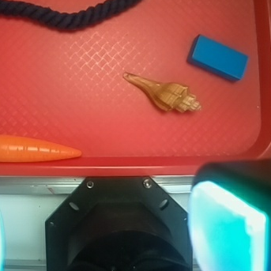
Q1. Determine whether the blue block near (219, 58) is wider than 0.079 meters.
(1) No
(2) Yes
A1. 1

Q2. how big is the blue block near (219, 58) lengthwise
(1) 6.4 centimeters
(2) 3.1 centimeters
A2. 1

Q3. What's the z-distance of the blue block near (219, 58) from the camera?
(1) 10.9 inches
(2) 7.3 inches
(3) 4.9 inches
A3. 1

